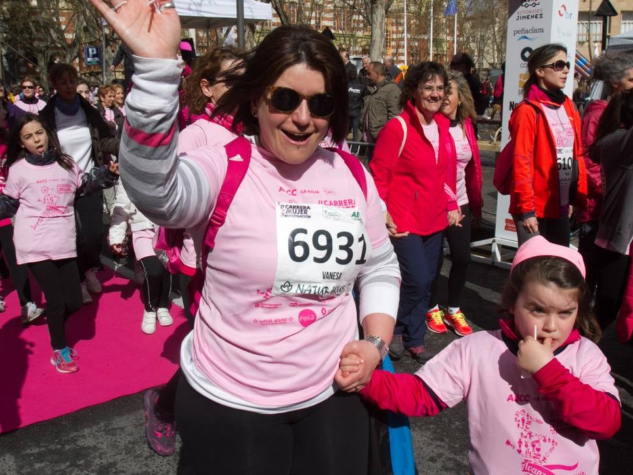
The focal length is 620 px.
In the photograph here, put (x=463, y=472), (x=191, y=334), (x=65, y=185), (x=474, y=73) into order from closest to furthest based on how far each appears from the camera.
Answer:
(x=191, y=334) → (x=463, y=472) → (x=65, y=185) → (x=474, y=73)

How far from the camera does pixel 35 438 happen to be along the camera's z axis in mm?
3515

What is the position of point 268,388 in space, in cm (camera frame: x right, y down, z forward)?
(-13, 41, 170)

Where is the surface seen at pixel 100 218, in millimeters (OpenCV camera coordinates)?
(-1933, -171, 5455)

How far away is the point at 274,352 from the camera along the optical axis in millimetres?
1692

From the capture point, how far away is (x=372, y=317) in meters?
1.93

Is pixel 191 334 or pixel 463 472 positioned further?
pixel 463 472

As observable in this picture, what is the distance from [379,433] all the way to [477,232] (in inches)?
264

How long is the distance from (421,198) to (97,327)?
2967 millimetres

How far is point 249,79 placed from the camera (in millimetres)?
1749

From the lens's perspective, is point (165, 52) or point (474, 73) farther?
point (474, 73)

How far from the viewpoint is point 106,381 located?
4247 mm

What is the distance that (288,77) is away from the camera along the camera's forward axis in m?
1.68

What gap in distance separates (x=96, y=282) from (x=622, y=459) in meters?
4.78

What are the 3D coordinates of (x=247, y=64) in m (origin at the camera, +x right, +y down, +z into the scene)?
(-0.21, -0.51, 1.80)

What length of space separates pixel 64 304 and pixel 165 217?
3.21 metres

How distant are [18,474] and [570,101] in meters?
4.42

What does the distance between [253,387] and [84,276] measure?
4.73 m

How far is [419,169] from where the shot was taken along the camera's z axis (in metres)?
4.30

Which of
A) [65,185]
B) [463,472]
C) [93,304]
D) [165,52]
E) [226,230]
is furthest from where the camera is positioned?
[93,304]

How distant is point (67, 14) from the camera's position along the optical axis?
39.0m

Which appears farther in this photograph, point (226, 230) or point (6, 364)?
point (6, 364)

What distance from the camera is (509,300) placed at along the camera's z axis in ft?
6.96
